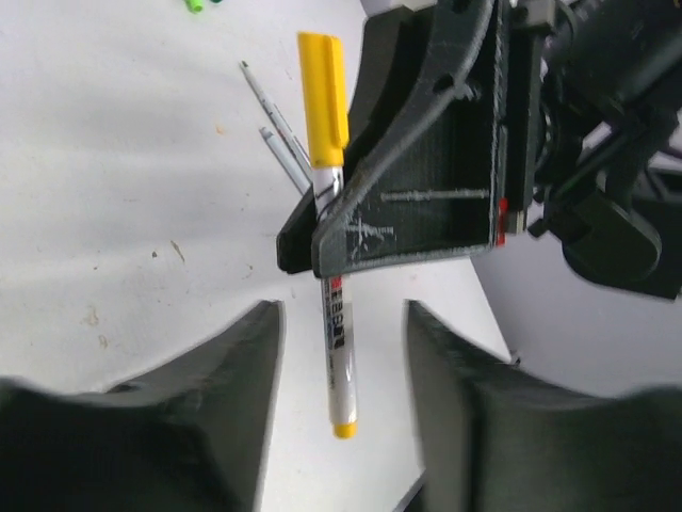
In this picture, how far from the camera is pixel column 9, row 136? Pixel column 9, row 136 sits about 0.214 m away.
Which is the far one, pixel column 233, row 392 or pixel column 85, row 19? Pixel column 85, row 19 is further.
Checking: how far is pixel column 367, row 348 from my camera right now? 0.372 m, roughly.
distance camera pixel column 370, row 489 0.314 m or so.
